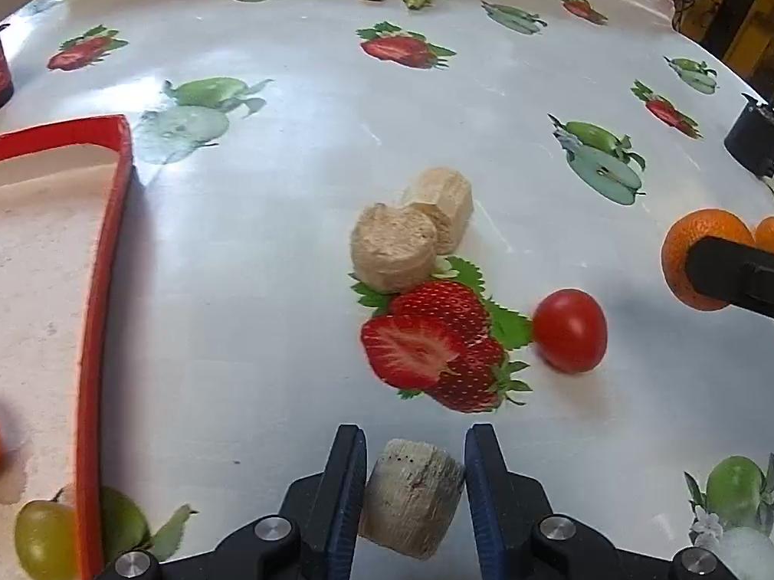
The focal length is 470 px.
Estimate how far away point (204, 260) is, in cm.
18.6
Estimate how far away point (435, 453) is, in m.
0.118
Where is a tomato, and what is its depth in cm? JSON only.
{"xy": [571, 324], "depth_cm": 17.5}
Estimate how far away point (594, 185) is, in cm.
27.4
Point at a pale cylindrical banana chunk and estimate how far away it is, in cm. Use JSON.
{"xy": [413, 490], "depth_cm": 11.3}
